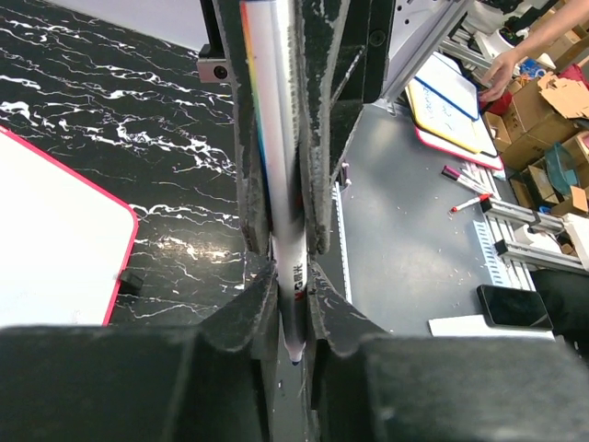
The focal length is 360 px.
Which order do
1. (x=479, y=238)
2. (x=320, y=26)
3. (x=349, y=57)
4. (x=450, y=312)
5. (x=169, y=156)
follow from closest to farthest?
(x=320, y=26) → (x=349, y=57) → (x=169, y=156) → (x=450, y=312) → (x=479, y=238)

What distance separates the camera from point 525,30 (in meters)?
1.203

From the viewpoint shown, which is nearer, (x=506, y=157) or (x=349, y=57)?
(x=349, y=57)

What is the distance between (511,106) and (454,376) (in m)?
3.118

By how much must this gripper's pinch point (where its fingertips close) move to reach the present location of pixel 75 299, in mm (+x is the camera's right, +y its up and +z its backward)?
(-229, -59, -222)

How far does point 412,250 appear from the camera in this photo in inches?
26.23

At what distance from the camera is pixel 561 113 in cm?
228.0

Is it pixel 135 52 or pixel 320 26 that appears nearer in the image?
pixel 320 26

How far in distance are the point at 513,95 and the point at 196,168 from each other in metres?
2.801

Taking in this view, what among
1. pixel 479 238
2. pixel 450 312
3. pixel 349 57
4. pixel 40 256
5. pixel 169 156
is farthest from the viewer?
pixel 479 238

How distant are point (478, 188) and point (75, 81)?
0.853 metres

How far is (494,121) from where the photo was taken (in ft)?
8.563

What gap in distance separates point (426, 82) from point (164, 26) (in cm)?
67.6

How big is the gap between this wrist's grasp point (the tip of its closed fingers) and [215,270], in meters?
0.373

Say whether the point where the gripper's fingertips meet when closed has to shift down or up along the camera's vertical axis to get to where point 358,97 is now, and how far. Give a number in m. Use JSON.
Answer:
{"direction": "up", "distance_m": 0.070}

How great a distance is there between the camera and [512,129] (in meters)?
2.539

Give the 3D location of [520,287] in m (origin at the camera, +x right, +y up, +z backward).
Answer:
(0.463, -0.131, -0.732)

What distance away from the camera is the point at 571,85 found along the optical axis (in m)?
2.430

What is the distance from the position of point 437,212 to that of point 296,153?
72.3 cm

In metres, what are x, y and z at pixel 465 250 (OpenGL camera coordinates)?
(0.344, -0.052, -0.725)

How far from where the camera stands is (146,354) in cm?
3.2

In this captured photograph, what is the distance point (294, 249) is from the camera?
0.109m

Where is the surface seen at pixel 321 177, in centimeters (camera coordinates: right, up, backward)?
(0.7, 1.2, -9.3)

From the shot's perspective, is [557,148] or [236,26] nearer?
[236,26]

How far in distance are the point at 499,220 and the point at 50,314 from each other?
0.862 m

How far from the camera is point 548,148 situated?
2501mm

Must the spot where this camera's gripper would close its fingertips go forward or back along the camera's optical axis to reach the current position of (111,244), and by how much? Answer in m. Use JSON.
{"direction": "forward", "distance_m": 0.275}
